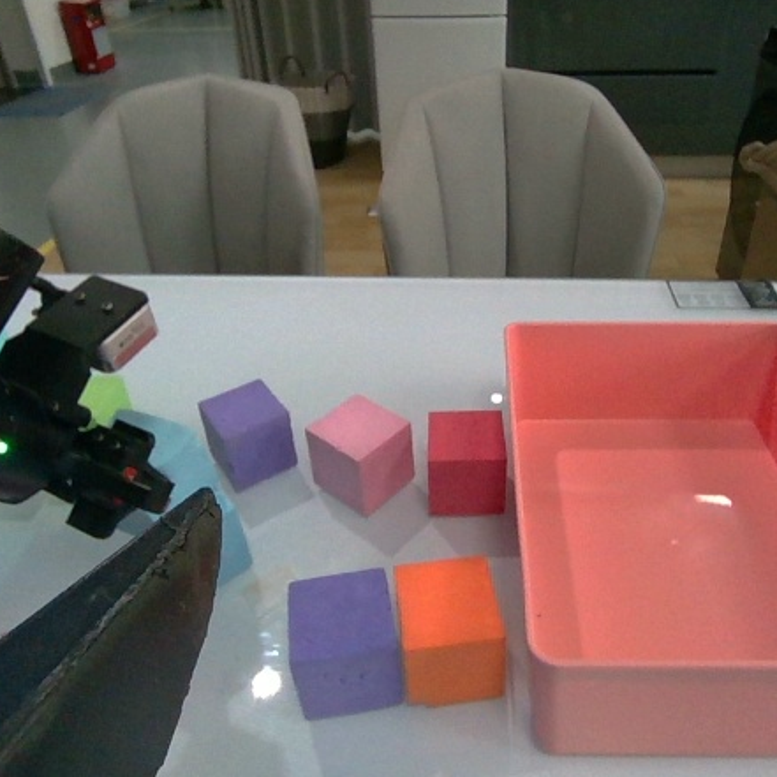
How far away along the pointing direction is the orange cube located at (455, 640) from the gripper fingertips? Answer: 191 mm
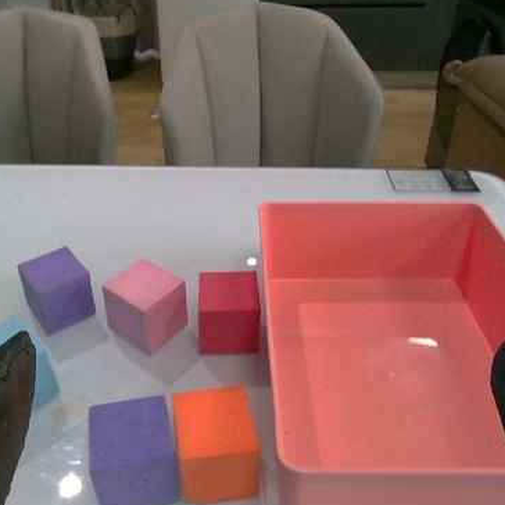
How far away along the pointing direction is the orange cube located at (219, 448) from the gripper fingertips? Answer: 194 mm
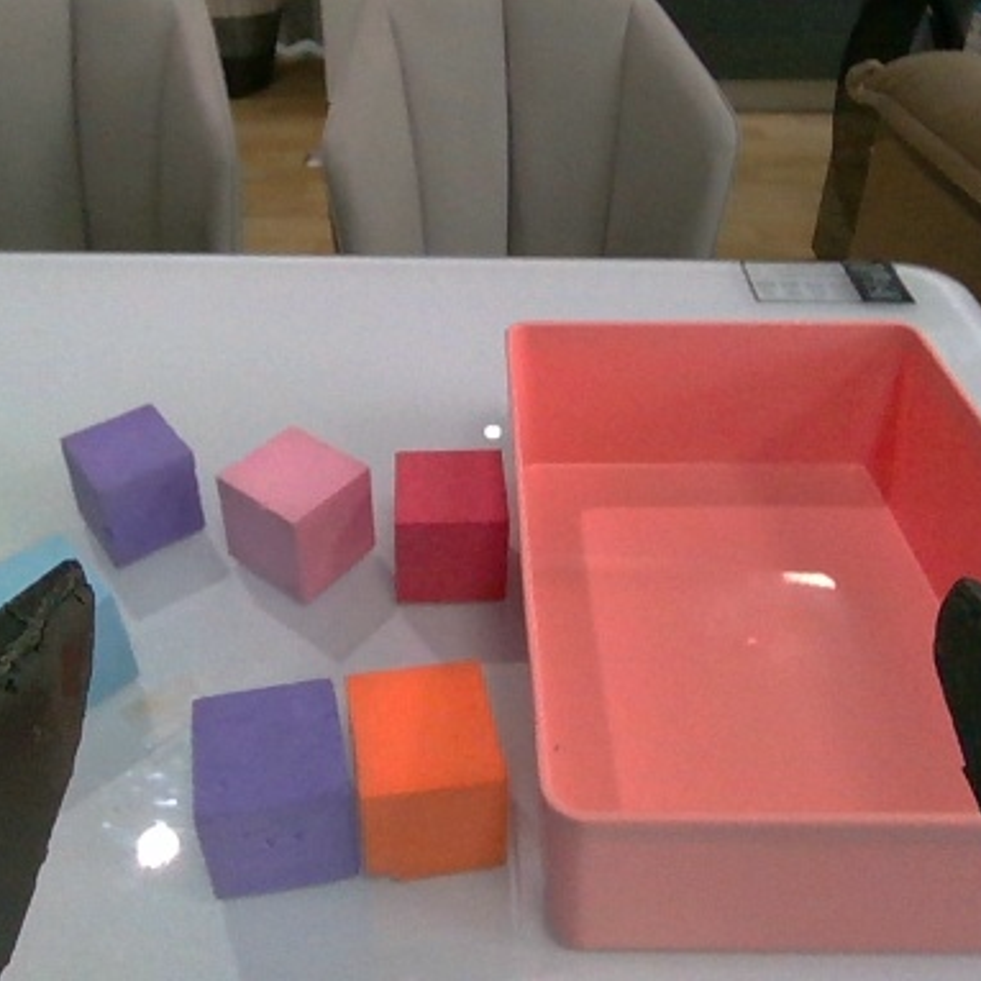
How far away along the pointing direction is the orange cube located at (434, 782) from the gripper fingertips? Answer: 192 mm
